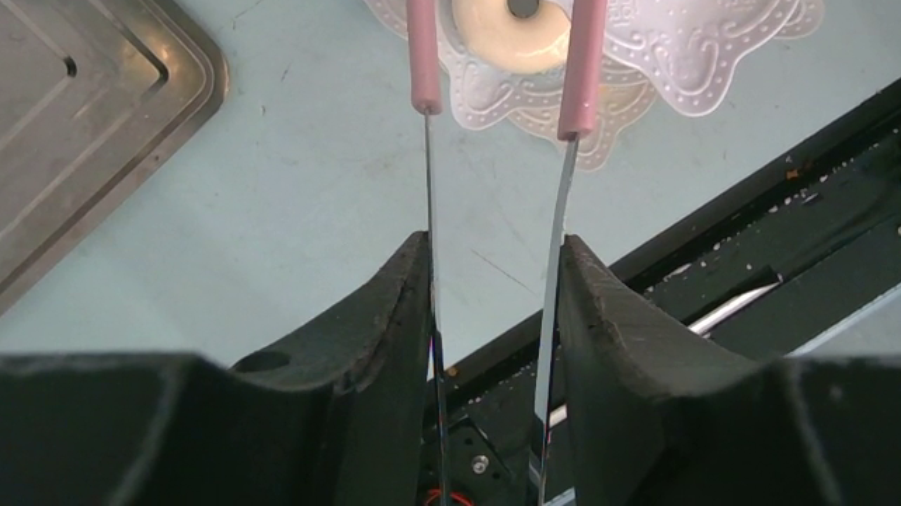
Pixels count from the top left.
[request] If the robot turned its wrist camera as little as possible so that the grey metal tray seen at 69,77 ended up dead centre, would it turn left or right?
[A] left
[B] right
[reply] [A] left
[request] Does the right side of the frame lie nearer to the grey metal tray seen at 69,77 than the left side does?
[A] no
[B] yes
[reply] [A] no
